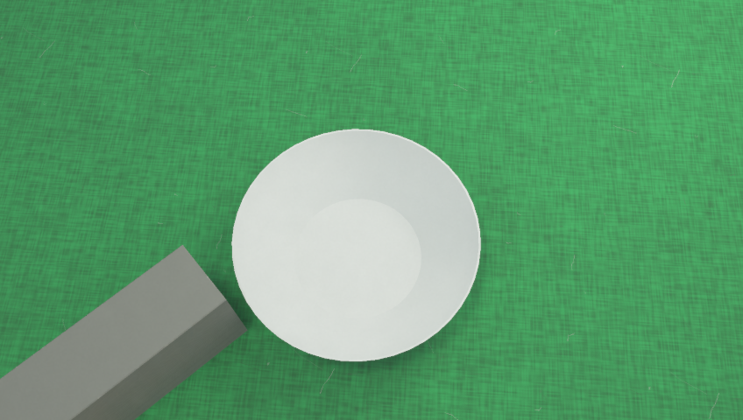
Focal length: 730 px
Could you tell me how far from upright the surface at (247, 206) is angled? 35 deg.
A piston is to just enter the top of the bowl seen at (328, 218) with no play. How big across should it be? 20.5 centimeters.
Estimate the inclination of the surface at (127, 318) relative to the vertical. 90 deg.
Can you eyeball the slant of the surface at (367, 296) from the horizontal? 0 deg.
